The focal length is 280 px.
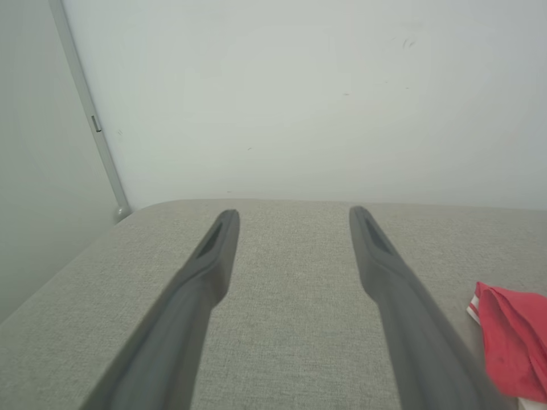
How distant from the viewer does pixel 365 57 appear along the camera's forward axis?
0.501 meters

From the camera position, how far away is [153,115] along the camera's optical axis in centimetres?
64.8

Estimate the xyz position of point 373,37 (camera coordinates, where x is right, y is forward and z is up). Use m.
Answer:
(0.182, 0.484, 0.307)

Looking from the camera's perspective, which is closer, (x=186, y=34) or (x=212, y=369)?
(x=212, y=369)

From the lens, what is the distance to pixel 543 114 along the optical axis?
474 millimetres

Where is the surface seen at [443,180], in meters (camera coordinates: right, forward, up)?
(0.374, 0.577, 0.055)

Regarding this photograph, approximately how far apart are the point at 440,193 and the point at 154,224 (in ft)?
1.890

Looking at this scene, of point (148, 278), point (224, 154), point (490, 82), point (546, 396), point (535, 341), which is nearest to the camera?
point (546, 396)

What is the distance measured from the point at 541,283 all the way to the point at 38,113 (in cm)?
80.3

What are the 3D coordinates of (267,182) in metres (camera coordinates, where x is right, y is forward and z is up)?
(-0.013, 0.673, 0.054)

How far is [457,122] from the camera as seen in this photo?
0.516 meters

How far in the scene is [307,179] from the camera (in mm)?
645

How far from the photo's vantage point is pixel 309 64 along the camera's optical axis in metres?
0.529

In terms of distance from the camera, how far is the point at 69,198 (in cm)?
62.3

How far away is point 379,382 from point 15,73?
68.5cm

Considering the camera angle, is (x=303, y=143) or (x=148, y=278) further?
(x=303, y=143)

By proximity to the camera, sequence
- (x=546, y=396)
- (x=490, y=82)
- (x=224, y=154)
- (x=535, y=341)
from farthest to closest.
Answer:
(x=224, y=154)
(x=490, y=82)
(x=535, y=341)
(x=546, y=396)

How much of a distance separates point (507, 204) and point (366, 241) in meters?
0.703

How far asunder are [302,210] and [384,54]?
1.094 ft

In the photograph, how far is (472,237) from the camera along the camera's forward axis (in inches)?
13.73

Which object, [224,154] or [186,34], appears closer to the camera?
[186,34]

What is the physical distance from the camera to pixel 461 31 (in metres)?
0.446

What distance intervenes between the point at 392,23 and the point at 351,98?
0.483ft
